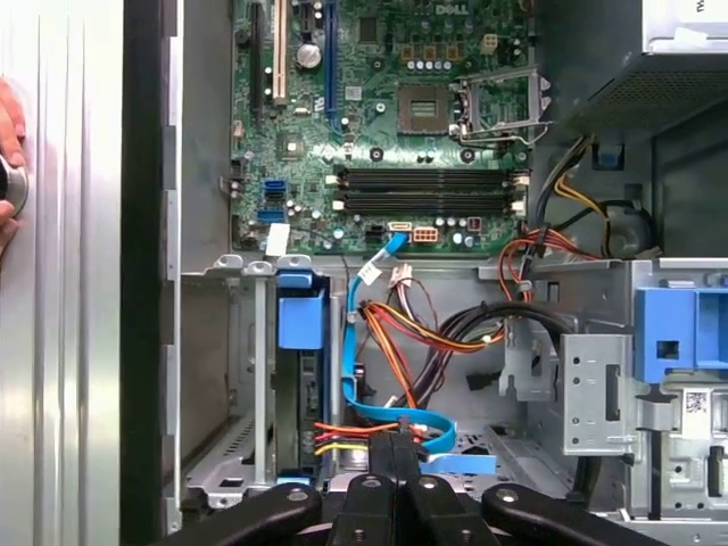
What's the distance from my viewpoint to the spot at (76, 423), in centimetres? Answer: Roughly 39.1 centimetres.
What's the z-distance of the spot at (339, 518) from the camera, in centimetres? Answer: 9.5 centimetres or so.
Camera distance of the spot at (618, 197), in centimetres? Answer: About 37.8 centimetres from the camera.
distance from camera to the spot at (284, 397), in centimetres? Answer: I'd estimate 23.4 centimetres.
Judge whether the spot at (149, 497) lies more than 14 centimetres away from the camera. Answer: yes
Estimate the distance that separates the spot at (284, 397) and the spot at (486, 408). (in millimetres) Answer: Around 216 millimetres, point to point.
